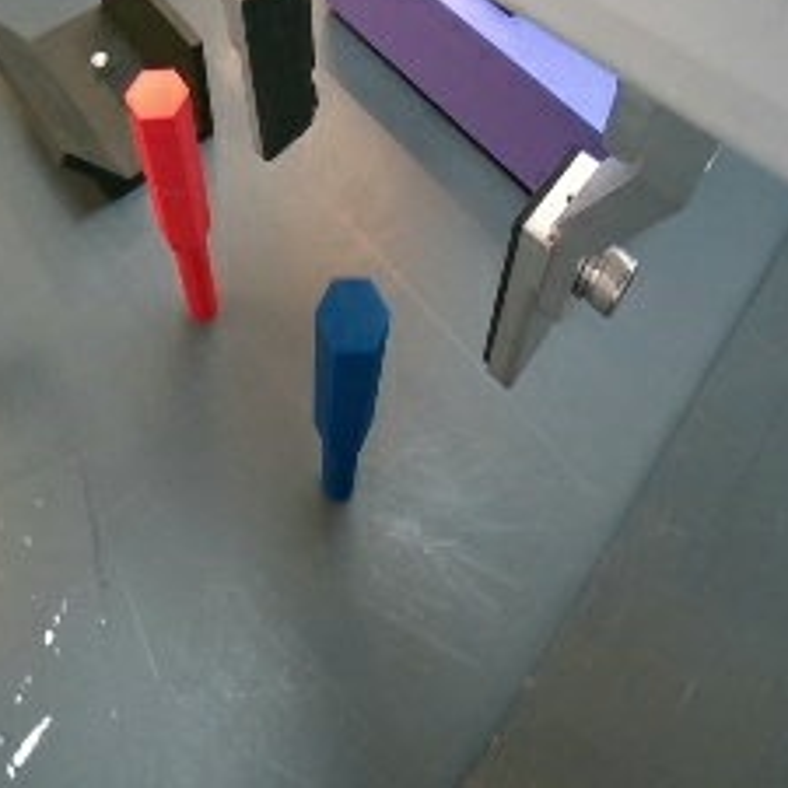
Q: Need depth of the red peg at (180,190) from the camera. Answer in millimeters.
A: 215
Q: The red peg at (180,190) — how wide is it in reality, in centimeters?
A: 2.0
